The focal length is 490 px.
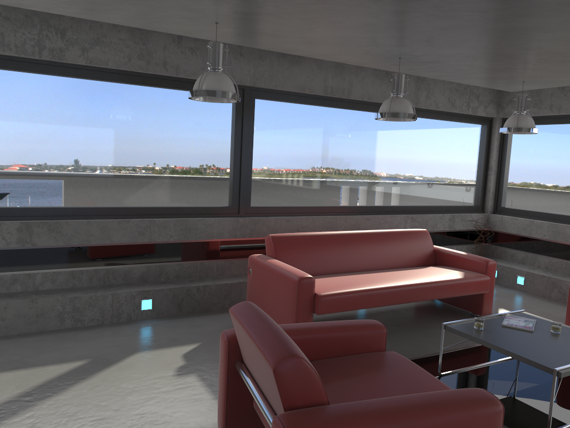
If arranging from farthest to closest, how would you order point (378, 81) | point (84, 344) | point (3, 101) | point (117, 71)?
point (378, 81), point (117, 71), point (3, 101), point (84, 344)

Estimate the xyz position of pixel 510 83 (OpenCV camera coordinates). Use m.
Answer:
(2.57, -1.48, 5.62)

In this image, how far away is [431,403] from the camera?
6.85 feet

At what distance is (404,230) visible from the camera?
5.96 m

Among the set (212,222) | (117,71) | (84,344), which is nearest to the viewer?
(84,344)

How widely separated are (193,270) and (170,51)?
7.63ft

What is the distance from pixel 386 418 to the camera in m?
1.97

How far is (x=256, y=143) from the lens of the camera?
19.1ft

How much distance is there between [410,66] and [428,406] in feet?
12.1

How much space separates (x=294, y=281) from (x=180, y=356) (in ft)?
3.73

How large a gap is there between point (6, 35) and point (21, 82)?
423 millimetres

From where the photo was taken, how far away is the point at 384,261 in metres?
5.65

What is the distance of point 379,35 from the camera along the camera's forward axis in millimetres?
3798

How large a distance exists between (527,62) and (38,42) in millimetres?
4427

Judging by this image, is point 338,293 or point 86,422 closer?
point 86,422

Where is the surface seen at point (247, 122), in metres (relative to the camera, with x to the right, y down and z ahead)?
(-0.43, -1.04, 5.65)

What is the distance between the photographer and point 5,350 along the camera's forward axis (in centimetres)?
402

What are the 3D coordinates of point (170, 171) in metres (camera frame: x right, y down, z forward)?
(-1.25, -0.46, 5.36)

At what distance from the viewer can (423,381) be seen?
2.65 meters

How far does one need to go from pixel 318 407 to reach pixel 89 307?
3.32 metres

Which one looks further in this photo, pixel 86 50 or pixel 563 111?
pixel 563 111

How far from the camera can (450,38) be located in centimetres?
376
